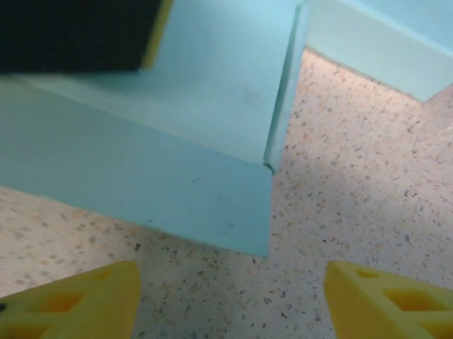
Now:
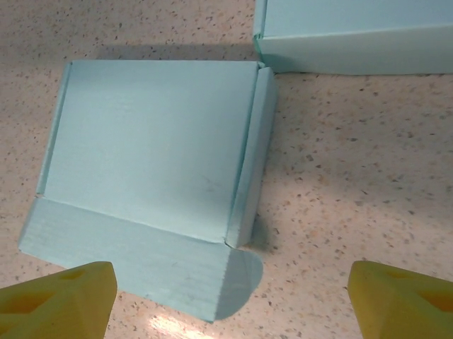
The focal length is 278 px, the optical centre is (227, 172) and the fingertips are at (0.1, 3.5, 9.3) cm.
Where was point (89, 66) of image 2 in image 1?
out of view
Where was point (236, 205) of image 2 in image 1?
[279, 122]
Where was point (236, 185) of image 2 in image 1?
[278, 103]
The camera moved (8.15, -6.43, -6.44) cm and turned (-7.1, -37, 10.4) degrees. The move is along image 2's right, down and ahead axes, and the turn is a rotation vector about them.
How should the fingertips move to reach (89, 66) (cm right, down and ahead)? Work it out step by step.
Same point in image 1: out of view, so can't triangulate
Depth ≈ 19.4 cm
Right of the camera = (x - centre x) × depth / focal length = (89 - 227) × 19.4 / 278 = -9.6 cm
Down from the camera = (y - centre y) × depth / focal length = (66 - 172) × 19.4 / 278 = -7.4 cm
From the fingertips = (right, down, depth) - fingertips = (-9.6, -7.4, 19.4) - (0.1, 3.5, 9.3) = (-9.7, -10.9, 10.1) cm
Between the fingers? no
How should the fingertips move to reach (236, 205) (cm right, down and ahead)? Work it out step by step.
Same point in image 1: (279, 122)
Lens distortion: small
With the camera's turn undone = (279, 122) rotated by (7.1, 37, -10.4) degrees = (516, 18)
Disparity in x = 516 - 236 = 280 px
Pixels from centre = 516 - 227 = 289 px
Depth = (focal length × move right - pixels from centre × move ahead) / disparity = (278 × 8.15 - 289 × (-6.44)) / 280 = (2265.7 - (-1861.16)) / 280 = 4126.86 / 280 = 14.7 cm
Right of the camera = (x - centre x) × depth / focal length = (236 - 227) × 14.7 / 278 = 0.5 cm
Down from the camera = (y - centre y) × depth / focal length = (205 - 172) × 14.7 / 278 = 1.7 cm
From the fingertips = (right, down, depth) - fingertips = (0.5, 1.7, 14.7) - (0.1, 3.5, 9.3) = (0.4, -1.8, 5.4) cm
Between the fingers? no
